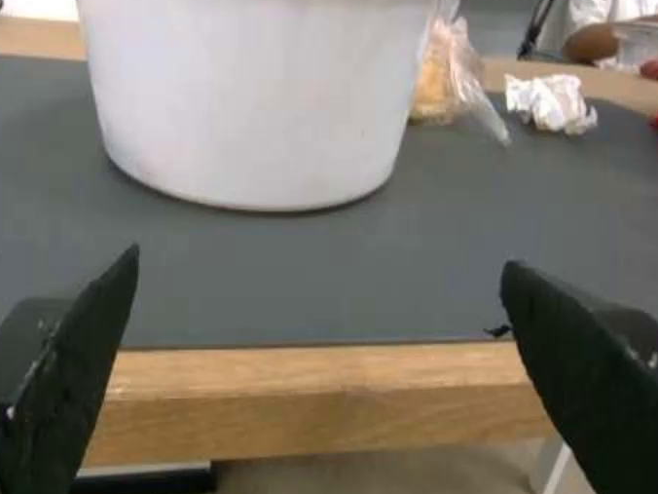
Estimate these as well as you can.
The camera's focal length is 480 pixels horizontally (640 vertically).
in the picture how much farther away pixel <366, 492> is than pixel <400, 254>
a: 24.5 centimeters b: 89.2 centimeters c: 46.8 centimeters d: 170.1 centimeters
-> b
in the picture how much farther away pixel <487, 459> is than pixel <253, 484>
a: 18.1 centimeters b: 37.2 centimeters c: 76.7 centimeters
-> a
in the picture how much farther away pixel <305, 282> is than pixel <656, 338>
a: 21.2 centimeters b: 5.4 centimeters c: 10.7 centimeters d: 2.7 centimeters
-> c
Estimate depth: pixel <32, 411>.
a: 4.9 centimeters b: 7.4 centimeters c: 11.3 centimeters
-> b
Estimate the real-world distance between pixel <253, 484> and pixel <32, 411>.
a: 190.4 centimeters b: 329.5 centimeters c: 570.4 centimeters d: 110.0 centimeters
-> d
